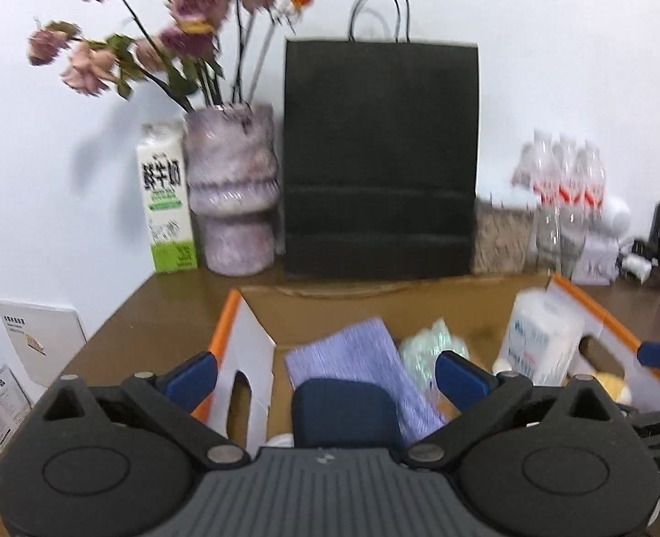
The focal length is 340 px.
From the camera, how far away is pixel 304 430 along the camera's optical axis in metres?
0.19

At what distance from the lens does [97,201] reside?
0.57 meters

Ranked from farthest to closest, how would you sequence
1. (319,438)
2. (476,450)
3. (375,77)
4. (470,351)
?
1. (375,77)
2. (470,351)
3. (319,438)
4. (476,450)

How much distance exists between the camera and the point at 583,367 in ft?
0.82

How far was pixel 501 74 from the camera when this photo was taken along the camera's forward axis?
17.76 inches

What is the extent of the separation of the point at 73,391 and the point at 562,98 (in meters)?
0.71

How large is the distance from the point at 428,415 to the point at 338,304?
0.13m

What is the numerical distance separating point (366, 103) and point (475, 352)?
0.32m

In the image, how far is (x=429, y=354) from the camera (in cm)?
24.3

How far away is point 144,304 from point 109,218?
29.3 centimetres

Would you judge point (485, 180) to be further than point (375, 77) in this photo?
Yes

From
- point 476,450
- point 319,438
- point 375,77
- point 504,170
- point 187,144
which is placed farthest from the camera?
point 504,170

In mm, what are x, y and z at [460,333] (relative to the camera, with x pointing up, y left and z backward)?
(-68, -137, -339)

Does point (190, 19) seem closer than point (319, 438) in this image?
No

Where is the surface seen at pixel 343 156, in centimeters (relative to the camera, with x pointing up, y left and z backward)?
(14.2, -1.7, -42.2)

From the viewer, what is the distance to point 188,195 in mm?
461

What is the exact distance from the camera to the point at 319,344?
1.028ft

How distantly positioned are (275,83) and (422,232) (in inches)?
12.64

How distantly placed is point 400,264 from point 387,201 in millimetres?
90

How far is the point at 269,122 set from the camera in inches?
17.02

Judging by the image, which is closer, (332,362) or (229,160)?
(332,362)

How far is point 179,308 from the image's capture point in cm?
40.9

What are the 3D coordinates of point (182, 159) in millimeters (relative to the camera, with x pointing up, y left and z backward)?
(158, 214, -447)
